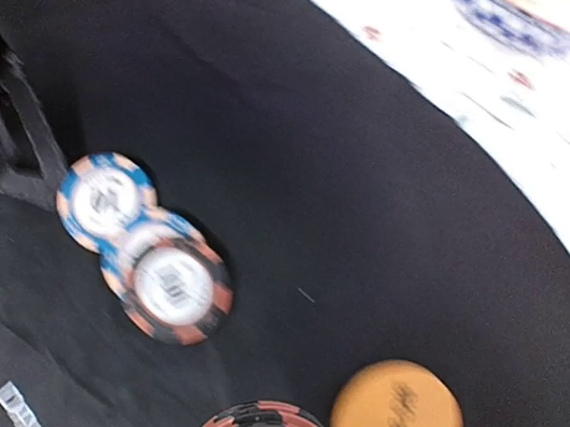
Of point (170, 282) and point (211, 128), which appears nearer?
point (170, 282)

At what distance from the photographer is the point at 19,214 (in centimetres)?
16.3

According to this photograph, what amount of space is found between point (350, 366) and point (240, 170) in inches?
3.52

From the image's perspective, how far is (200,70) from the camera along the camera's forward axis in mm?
192

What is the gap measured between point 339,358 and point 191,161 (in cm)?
9.9

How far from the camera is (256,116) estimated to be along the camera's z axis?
184 mm

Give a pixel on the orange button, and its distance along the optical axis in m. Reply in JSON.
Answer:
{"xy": [399, 420], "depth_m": 0.141}

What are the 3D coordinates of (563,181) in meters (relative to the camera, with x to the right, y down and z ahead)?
(0.143, -0.018, 0.186)

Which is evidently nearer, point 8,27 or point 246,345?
point 246,345

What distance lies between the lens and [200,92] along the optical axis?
188 mm

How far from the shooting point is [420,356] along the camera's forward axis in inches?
5.93

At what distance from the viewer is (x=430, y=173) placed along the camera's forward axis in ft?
0.586

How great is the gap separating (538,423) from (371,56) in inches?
7.36

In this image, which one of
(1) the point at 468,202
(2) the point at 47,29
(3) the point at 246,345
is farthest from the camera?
(2) the point at 47,29

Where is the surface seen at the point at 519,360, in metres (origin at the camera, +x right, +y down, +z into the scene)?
(0.099, 0.059, 0.151)

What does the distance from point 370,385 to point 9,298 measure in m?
0.151

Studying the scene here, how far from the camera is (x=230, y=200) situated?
169 millimetres

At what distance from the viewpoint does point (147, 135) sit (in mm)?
178
